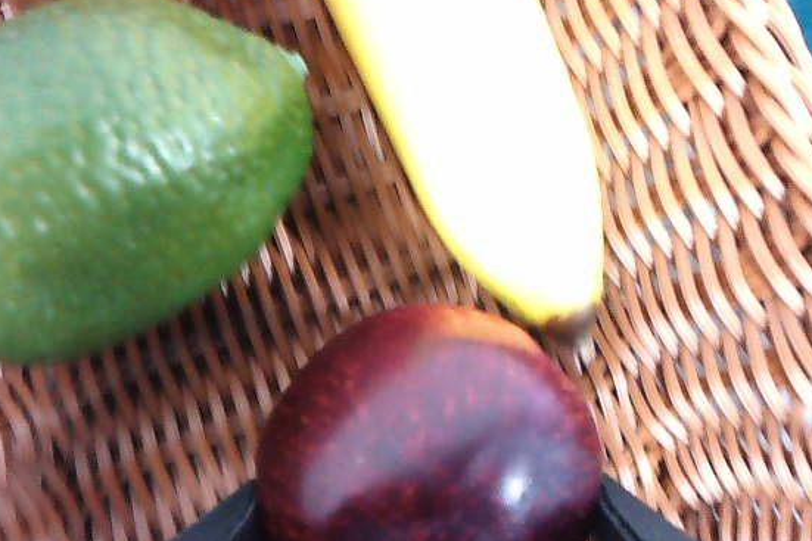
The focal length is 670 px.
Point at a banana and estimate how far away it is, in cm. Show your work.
Pixel: (456, 56)
Opposite edges: (407, 175), (573, 96)
Span in the image = √((573 - 407)² + (175 - 96)²) = 184 px
Actual span ≈ 3.6 cm
Depth = focal length × actual span / span in the image = 670 × 3.6 / 184 = 13.1 cm
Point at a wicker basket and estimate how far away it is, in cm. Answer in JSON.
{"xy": [734, 366], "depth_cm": 14.1}
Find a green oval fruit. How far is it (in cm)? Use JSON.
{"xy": [131, 133], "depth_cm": 10.9}
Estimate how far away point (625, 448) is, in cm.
16.8
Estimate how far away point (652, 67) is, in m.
0.136
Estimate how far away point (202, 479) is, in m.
0.156
